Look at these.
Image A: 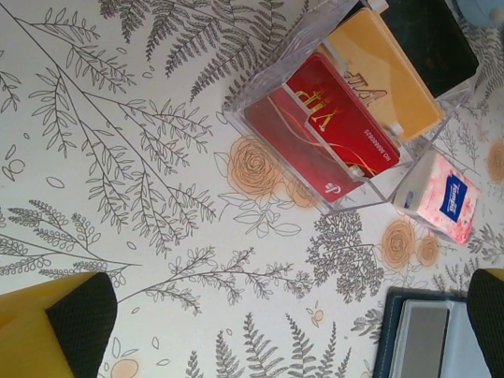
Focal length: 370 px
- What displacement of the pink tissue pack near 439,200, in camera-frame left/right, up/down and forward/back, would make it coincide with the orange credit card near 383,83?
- 6.2 cm to the left, then 7.8 cm up, then 6.6 cm back
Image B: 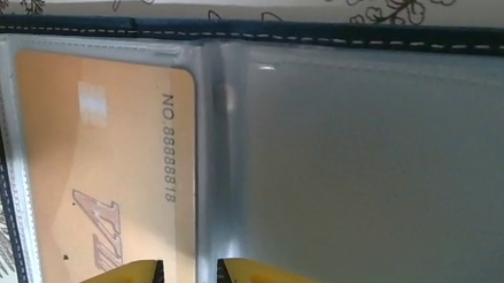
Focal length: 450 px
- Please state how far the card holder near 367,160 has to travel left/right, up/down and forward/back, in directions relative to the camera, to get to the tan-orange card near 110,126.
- 5.2 cm to the left, then 0.5 cm up, then 2.5 cm forward
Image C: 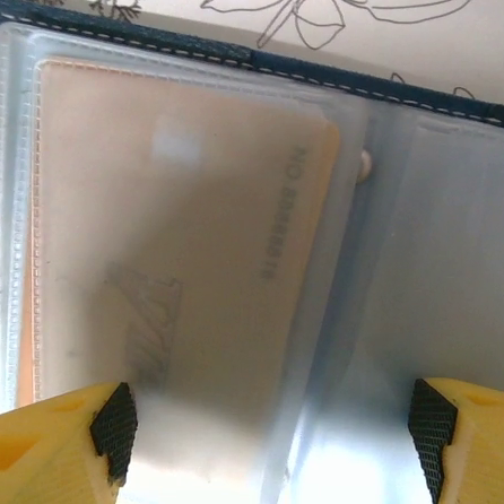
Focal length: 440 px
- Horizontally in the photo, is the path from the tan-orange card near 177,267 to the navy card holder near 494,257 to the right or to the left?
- right
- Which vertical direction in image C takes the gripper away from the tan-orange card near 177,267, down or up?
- down
